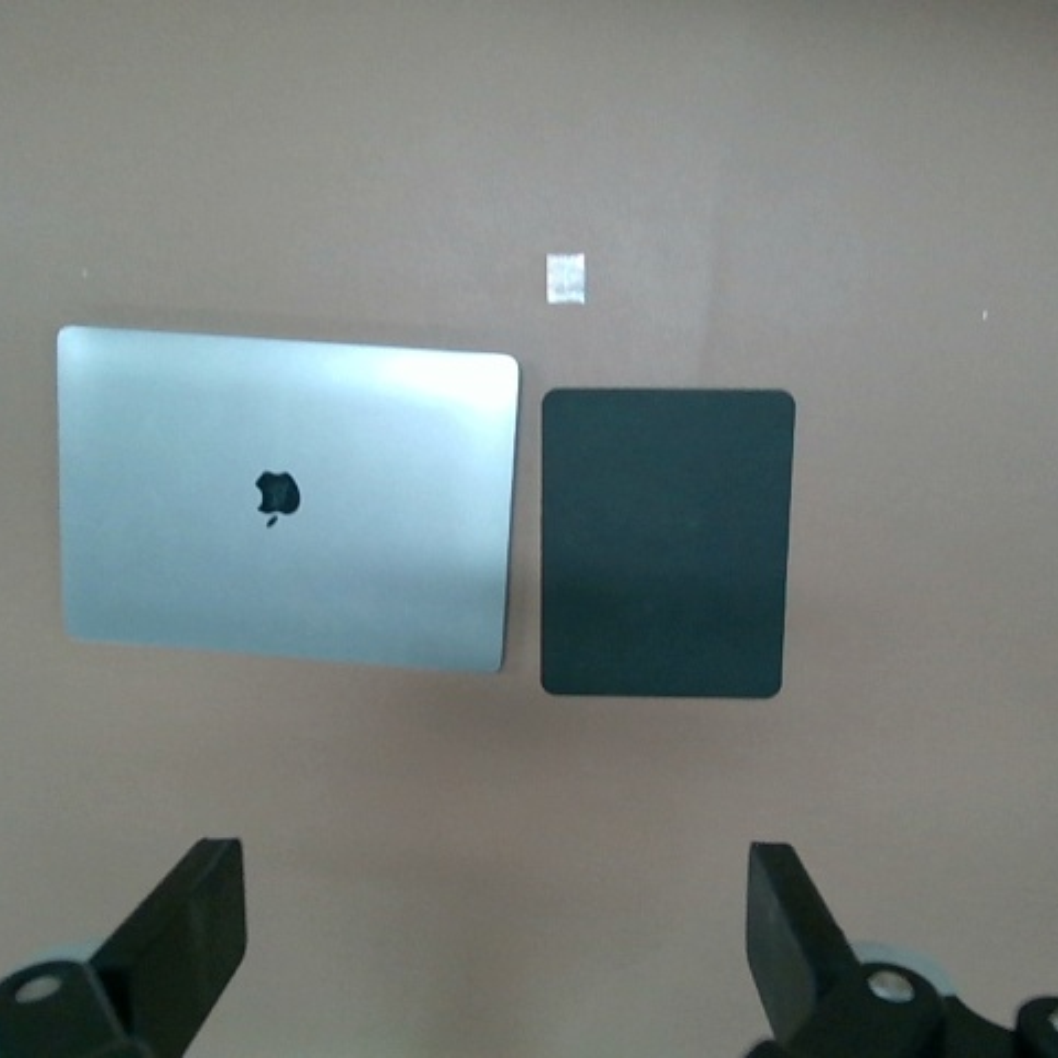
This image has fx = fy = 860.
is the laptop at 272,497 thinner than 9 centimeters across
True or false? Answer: false
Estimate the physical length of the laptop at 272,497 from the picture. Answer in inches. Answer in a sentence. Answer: Tip to tip, the laptop at 272,497 measures about 12.1 inches.
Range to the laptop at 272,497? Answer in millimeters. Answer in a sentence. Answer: The camera sees the laptop at 272,497 at a depth of 566 millimeters.
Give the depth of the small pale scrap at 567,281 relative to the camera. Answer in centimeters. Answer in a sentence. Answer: In this image, the depth of the small pale scrap at 567,281 is roughly 54.5 centimeters.
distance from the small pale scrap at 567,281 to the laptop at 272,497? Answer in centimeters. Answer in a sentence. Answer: The segment joining the small pale scrap at 567,281 and the laptop at 272,497 has a length of 23.9 centimeters.
